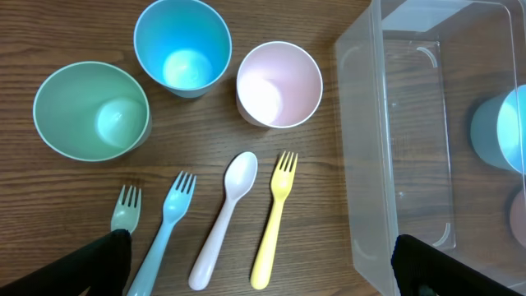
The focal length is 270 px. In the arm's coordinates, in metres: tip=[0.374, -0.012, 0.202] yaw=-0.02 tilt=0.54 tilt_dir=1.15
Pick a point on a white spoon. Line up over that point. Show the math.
White spoon: at (242, 171)
Where the gripper would land: (220, 184)
Offset right in the image ≈ 0.023 m
Offset up in the image ≈ 0.016 m
Image right, in the arm's axes = (cos(yaw), sin(yaw)) = (cos(-0.02), sin(-0.02)) = (1.000, -0.020)
Image up, in the arm's axes = (-sin(yaw), cos(yaw)) = (0.020, 1.000)
Move = offset right × image right + offset up × image up = 0.023 × (1.000, -0.020) + 0.016 × (0.020, 1.000) = (0.023, 0.016) m
Target = tip + move = (0.374, -0.012) + (0.023, 0.016) = (0.397, 0.004) m
Distance to move = √(0.023² + 0.016²) = 0.028 m
Lined up to begin with (within 0.02 m)? 0.028 ≥ 0.02, so no
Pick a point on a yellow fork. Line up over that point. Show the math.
Yellow fork: at (285, 168)
Where the gripper would land: (220, 184)
Offset right in the image ≈ 0.075 m
Offset up in the image ≈ 0.019 m
Image right, in the arm's axes = (cos(yaw), sin(yaw)) = (cos(-0.02), sin(-0.02)) = (1.000, -0.020)
Image up, in the arm's axes = (-sin(yaw), cos(yaw)) = (0.020, 1.000)
Move = offset right × image right + offset up × image up = 0.075 × (1.000, -0.020) + 0.019 × (0.020, 1.000) = (0.075, 0.017) m
Target = tip + move = (0.374, -0.012) + (0.075, 0.017) = (0.449, 0.005) m
Distance to move = √(0.075² + 0.017²) = 0.077 m
Lined up to begin with (within 0.02 m)? 0.077 ≥ 0.02, so no
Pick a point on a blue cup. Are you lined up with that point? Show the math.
Blue cup: at (182, 35)
Where the gripper would land: (220, 184)
Offset right in the image ≈ -0.043 m
Offset up in the image ≈ 0.152 m
Image right, in the arm's axes = (cos(yaw), sin(yaw)) = (cos(-0.02), sin(-0.02)) = (1.000, -0.020)
Image up, in the arm's axes = (-sin(yaw), cos(yaw)) = (0.020, 1.000)
Move = offset right × image right + offset up × image up = -0.043 × (1.000, -0.020) + 0.152 × (0.020, 1.000) = (-0.040, 0.153) m
Target = tip + move = (0.374, -0.012) + (-0.040, 0.153) = (0.334, 0.141) m
Distance to move = √((-0.040)² + 0.153²) = 0.158 m
Lined up (within 0.02 m)? 0.158 ≥ 0.02, so no
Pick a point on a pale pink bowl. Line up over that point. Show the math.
Pale pink bowl: at (280, 82)
Where the gripper would land: (220, 184)
Offset right in the image ≈ 0.062 m
Offset up in the image ≈ 0.114 m
Image right, in the arm's axes = (cos(yaw), sin(yaw)) = (cos(-0.02), sin(-0.02)) = (1.000, -0.020)
Image up, in the arm's axes = (-sin(yaw), cos(yaw)) = (0.020, 1.000)
Move = offset right × image right + offset up × image up = 0.062 × (1.000, -0.020) + 0.114 × (0.020, 1.000) = (0.064, 0.113) m
Target = tip + move = (0.374, -0.012) + (0.064, 0.113) = (0.438, 0.101) m
Distance to move = √(0.064² + 0.113²) = 0.130 m
Lined up to begin with (within 0.02 m)? 0.130 ≥ 0.02, so no
